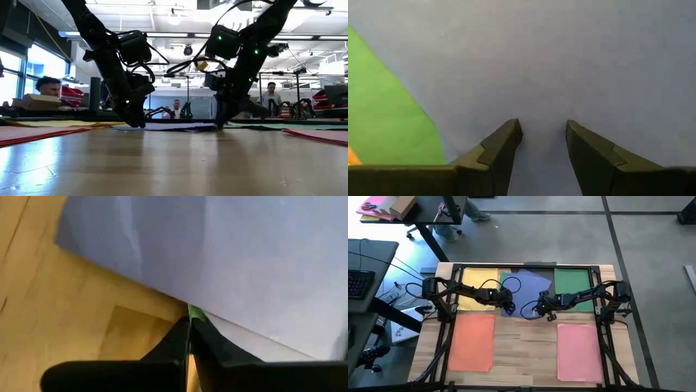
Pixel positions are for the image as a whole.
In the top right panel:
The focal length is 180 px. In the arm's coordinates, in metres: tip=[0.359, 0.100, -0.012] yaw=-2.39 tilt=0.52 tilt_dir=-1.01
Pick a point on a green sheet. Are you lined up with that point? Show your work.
Green sheet: pixel (386, 109)
Going straight down, the gripper lands at: (539, 130)
Error right in the picture ≈ -0.091 m
Error up in the picture ≈ 0.012 m
Picture right, in the arm's axes = (cos(yaw), sin(yaw)) = (cos(-2.39), sin(-2.39)) = (-0.731, -0.683)
Picture up, in the arm's axes = (-sin(yaw), cos(yaw)) = (0.683, -0.731)
Move = error right × picture right + error up × picture up = -0.091 × (-0.731, -0.683) + 0.012 × (0.683, -0.731) = (0.075, 0.053) m
Goal = tip + move = (0.359, 0.100) + (0.075, 0.053) = (0.434, 0.153) m
Distance to move = √(0.075² + 0.053²) = 0.092 m
Lined up (within 0.02 m)? 0.092 ≥ 0.02, so no
